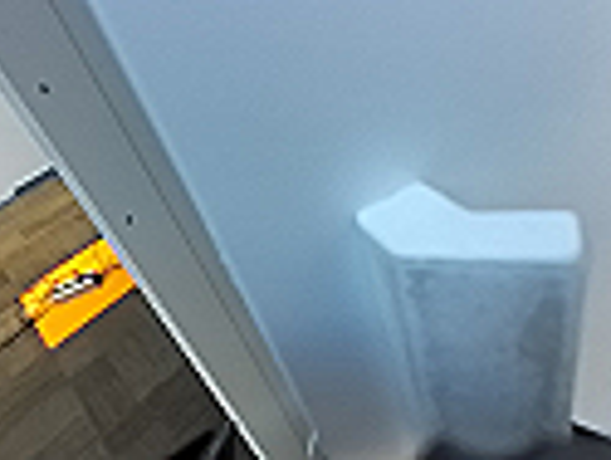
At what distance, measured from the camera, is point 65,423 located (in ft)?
4.793

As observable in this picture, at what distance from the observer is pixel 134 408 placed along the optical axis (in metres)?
1.422

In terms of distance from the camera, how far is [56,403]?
5.057ft

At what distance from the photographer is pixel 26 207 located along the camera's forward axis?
2958 millimetres

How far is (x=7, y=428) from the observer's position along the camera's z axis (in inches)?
59.80

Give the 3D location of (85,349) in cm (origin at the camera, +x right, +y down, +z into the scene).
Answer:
(-88.7, 48.4, 171.2)

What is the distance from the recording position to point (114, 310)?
184.2cm

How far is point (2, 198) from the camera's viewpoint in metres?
2.117

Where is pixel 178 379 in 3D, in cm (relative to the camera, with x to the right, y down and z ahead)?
(-43.6, 51.4, 146.1)

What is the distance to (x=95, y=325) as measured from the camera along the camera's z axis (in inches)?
71.38

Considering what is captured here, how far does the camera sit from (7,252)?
255.2cm

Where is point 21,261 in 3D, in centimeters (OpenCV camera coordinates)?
(-161.2, 18.1, 241.3)
